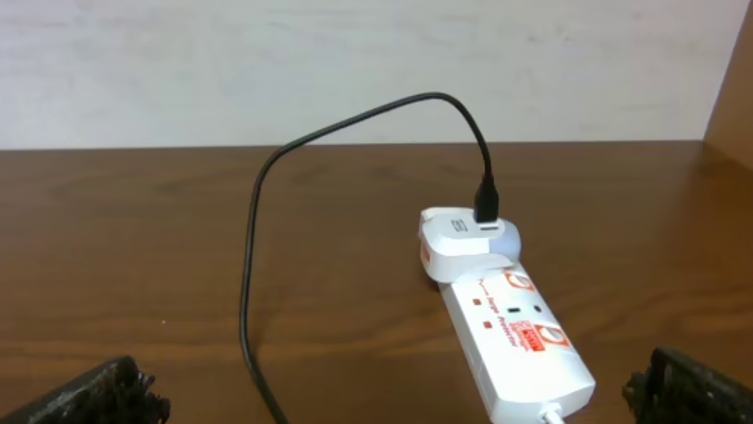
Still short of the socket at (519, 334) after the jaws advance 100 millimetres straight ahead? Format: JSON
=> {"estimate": true}
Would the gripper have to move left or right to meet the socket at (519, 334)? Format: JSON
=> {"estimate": "right"}
